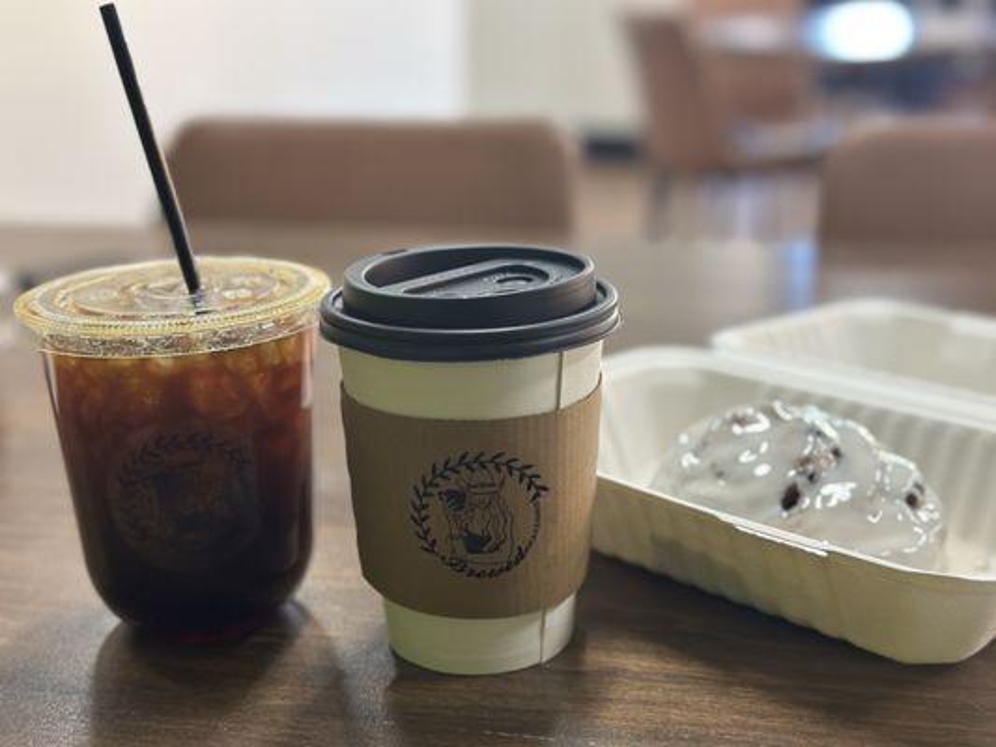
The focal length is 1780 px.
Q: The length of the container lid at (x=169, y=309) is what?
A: 9.6 cm
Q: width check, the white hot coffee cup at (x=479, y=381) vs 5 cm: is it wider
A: yes
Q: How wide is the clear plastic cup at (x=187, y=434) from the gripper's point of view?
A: 7.9 cm
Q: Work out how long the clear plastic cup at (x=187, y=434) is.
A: 12.0 cm
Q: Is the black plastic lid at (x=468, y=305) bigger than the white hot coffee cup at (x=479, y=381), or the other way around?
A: the white hot coffee cup
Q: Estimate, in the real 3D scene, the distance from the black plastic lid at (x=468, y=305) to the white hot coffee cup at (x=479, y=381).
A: 2.3 cm
